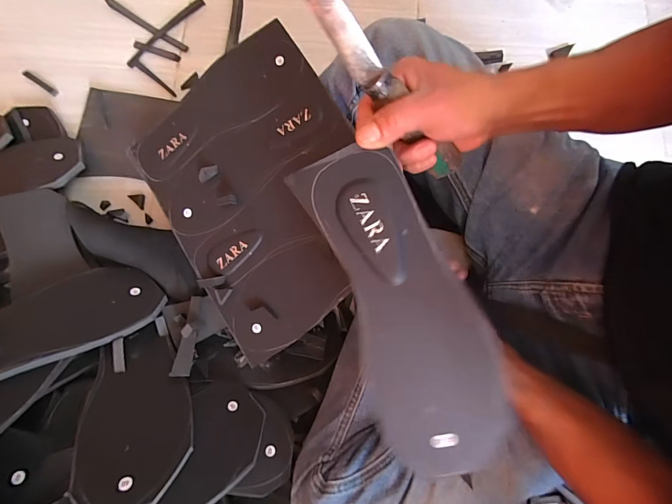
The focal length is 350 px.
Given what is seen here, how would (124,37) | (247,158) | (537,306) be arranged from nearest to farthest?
1. (537,306)
2. (247,158)
3. (124,37)

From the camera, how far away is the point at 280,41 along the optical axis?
0.43 metres

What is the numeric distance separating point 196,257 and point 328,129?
0.23 m

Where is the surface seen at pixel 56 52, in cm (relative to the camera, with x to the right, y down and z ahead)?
(-46.9, -33.4, 58.2)

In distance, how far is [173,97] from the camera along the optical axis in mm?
565

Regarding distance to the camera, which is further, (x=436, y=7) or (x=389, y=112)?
(x=436, y=7)

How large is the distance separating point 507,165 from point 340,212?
0.23 metres

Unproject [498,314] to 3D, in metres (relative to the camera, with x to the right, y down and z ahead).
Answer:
(0.181, 0.069, 0.387)

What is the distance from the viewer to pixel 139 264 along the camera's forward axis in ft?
1.49

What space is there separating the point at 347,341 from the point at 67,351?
12.37 inches

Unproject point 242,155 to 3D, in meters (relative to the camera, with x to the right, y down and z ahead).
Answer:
(-0.118, -0.121, 0.439)

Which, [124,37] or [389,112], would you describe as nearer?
[389,112]

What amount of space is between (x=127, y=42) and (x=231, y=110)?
1.020 ft

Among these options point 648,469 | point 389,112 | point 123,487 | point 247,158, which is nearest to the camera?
point 389,112

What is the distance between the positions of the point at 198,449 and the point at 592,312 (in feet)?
1.34

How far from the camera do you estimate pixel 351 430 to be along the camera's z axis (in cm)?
37.6

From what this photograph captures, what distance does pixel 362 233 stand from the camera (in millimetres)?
262

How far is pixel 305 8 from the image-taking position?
2.021 ft

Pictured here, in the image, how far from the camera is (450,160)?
0.29 meters

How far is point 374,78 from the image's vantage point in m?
0.24

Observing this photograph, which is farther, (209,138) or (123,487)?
(209,138)

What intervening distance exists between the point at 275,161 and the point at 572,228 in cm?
34.3

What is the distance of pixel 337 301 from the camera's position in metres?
0.41
